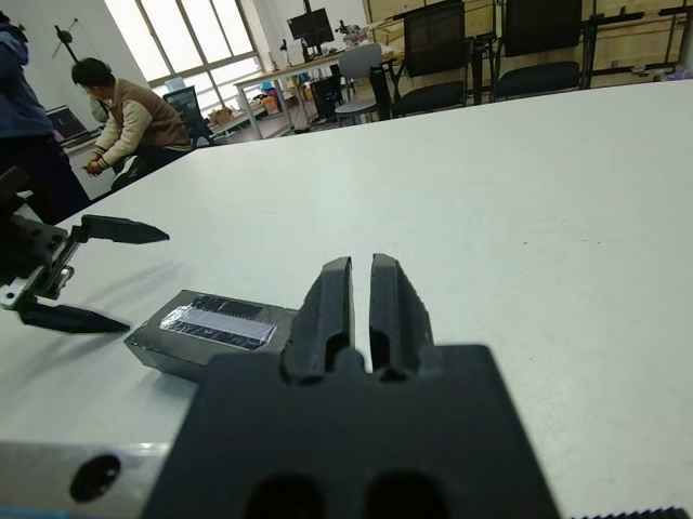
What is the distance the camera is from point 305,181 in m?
0.465

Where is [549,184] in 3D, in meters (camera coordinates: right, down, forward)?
(0.174, -0.085, 0.291)

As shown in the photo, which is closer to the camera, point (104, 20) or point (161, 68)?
point (104, 20)

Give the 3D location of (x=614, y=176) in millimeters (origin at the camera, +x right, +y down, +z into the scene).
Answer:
(220, -87, 273)

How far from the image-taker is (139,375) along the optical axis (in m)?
0.231

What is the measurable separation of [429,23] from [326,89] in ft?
5.160

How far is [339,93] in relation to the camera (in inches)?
132.44

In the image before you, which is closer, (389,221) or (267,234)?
(389,221)

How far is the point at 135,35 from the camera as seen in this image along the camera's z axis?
3.221 m

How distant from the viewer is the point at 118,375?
9.34 inches

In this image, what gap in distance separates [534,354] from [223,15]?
5.433 m

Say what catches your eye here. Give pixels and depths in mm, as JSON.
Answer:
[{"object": "seated person", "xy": [125, 120], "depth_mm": 2106}, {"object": "lid", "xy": [217, 322], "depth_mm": 213}]

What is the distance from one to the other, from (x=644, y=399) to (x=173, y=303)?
0.286 metres

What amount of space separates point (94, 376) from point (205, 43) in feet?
16.287

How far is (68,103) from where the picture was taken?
2631 mm

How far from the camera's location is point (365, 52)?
7.189ft

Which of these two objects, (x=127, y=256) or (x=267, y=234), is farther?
(x=127, y=256)

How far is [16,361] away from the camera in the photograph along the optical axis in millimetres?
290
